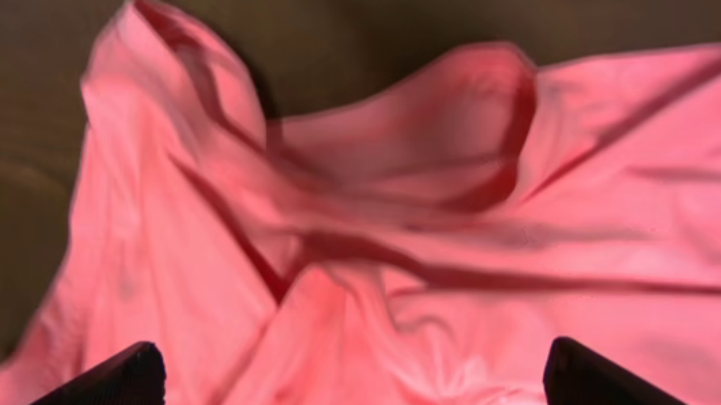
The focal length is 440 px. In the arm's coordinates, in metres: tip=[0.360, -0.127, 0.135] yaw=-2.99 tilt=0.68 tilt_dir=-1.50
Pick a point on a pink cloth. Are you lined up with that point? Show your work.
Pink cloth: at (512, 205)
Going straight down, the gripper lands at: (325, 330)
Offset right in the image ≈ 0.101 m
Offset up in the image ≈ 0.066 m
Image right, in the arm's axes = (cos(yaw), sin(yaw)) = (cos(-2.99), sin(-2.99)) = (-0.989, -0.151)
Image up, in the arm's axes = (-sin(yaw), cos(yaw)) = (0.151, -0.989)
Move = offset right × image right + offset up × image up = 0.101 × (-0.989, -0.151) + 0.066 × (0.151, -0.989) = (-0.090, -0.081) m
Target = tip + move = (0.360, -0.127) + (-0.090, -0.081) = (0.270, -0.208) m
Length of the move = √((-0.090)² + (-0.081)²) = 0.121 m
Lined up (within 0.02 m)? 0.121 ≥ 0.02, so no
